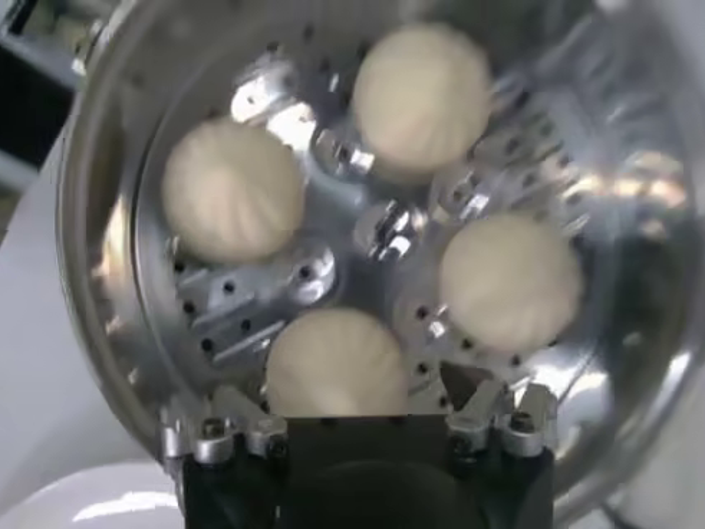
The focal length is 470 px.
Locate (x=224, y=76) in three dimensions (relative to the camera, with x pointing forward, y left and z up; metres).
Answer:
(0.271, 0.074, 0.107)

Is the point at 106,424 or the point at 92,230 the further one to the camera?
the point at 106,424

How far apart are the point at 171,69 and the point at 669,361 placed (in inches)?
11.09

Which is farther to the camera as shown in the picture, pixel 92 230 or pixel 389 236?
pixel 389 236

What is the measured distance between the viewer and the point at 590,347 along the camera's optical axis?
261 mm

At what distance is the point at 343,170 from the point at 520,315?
0.125 metres

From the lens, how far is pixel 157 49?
0.737 ft

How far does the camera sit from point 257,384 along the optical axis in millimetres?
262

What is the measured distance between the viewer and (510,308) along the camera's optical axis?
0.777 feet

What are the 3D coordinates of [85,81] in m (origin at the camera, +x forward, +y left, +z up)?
(0.197, 0.113, 0.077)

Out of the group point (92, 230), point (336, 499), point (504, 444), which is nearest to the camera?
point (336, 499)

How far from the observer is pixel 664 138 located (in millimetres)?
232

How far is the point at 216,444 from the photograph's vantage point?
0.138 meters

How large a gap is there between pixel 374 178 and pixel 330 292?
0.228 feet

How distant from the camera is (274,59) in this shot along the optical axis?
27.6cm

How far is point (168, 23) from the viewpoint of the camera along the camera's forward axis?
219 mm

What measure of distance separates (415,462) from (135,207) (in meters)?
0.202

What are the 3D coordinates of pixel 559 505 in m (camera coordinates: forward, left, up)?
(0.205, -0.090, -0.105)

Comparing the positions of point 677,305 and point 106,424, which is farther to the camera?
point 106,424

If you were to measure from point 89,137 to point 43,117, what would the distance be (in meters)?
0.789

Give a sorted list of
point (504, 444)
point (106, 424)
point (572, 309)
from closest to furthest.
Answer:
1. point (504, 444)
2. point (572, 309)
3. point (106, 424)

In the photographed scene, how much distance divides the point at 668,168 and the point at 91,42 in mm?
1121

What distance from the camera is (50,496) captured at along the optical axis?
1.187ft
